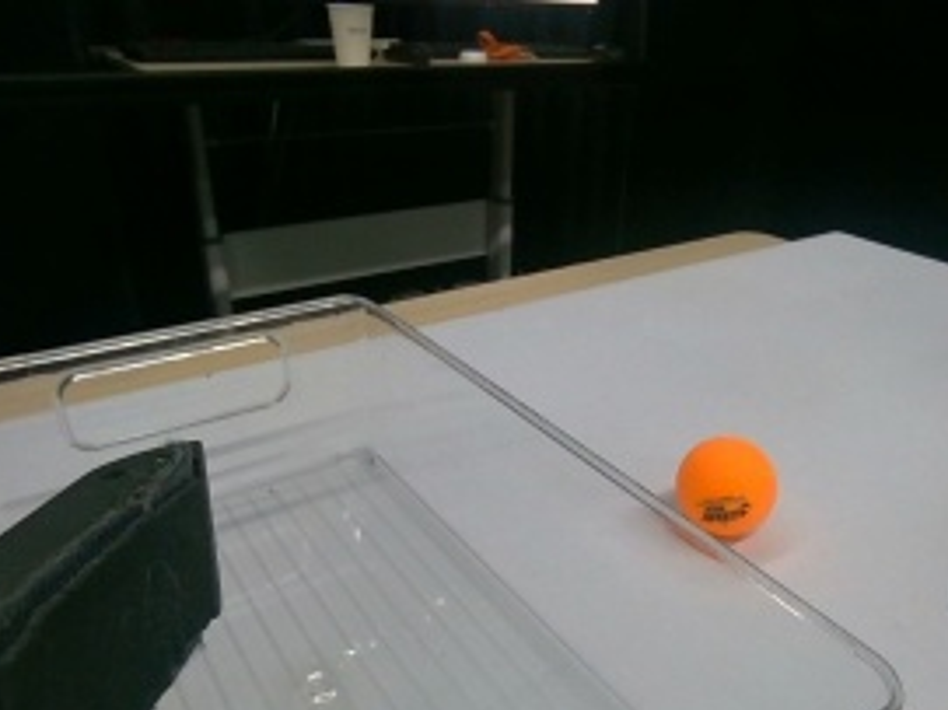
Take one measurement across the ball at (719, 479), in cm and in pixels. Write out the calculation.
Real size ≈ 4.1 cm
Endpoints: (688, 456), (769, 517)
Apparent size = √((769 − 688)² + (517 − 456)²) = 101 px
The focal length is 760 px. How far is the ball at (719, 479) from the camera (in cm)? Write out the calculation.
Distance = focal length × real size ÷ apparent size = 760 × 4.1 ÷ 101 = 30.9 cm
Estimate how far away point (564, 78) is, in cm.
134.6
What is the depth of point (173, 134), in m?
1.561
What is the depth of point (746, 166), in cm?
112.0
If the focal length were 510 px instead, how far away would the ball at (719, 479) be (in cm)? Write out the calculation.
Distance = focal length × real size ÷ apparent size = 510 × 4.1 ÷ 101 = 20.7 cm
